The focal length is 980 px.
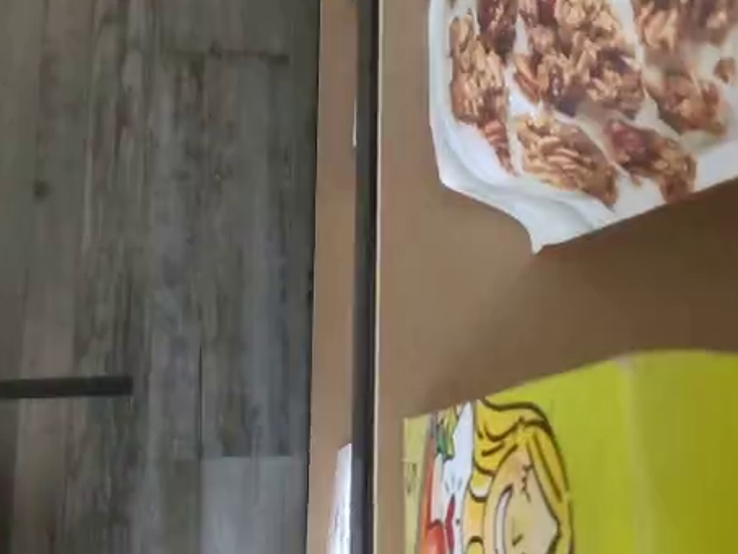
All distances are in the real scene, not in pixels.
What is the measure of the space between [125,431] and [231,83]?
14.77 inches

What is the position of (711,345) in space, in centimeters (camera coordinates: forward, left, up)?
(28.2, -10.0, -2.0)

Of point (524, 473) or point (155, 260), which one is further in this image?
point (155, 260)

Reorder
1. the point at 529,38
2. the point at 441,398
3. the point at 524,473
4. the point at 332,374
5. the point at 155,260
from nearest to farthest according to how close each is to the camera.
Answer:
the point at 524,473 < the point at 529,38 < the point at 441,398 < the point at 332,374 < the point at 155,260

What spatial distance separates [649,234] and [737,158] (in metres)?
0.106

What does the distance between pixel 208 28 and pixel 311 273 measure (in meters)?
0.287

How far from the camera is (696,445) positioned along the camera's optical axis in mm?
120

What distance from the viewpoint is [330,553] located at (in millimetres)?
841

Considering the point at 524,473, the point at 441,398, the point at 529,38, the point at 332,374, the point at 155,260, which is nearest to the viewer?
the point at 524,473

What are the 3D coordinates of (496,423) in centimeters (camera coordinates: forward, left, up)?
(18.0, -2.4, -2.7)

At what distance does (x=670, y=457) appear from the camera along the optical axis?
12.0 centimetres

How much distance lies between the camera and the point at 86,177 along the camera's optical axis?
102.0cm

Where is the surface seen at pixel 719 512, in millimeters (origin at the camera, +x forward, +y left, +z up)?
(118, -43, -29)

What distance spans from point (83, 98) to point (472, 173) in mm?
850

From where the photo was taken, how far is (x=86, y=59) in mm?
1047

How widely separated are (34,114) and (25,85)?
3.3cm

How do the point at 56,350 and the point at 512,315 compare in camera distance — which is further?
the point at 56,350

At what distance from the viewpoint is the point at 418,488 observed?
0.239m

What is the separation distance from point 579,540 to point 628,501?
0.015 m

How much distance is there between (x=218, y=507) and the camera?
3.155ft

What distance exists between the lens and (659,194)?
0.212 meters

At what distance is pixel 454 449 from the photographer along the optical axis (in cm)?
20.8
